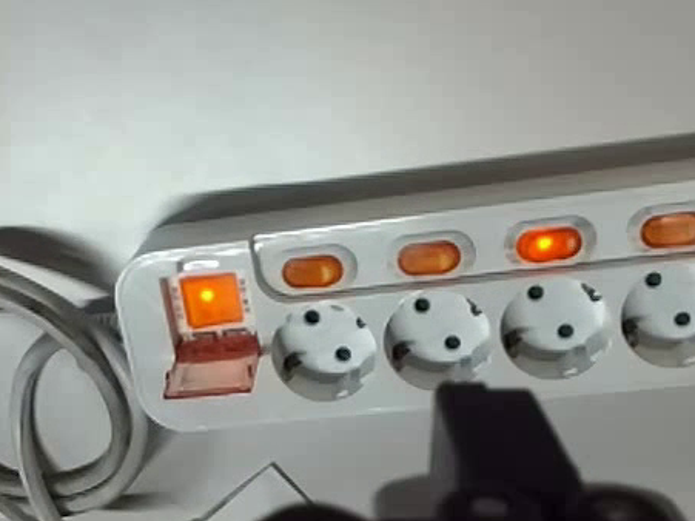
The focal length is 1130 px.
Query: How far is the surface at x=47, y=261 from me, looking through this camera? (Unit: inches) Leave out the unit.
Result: 17.9
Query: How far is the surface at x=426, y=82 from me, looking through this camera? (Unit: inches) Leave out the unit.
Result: 16.7
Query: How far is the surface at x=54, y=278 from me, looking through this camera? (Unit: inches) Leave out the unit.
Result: 18.0
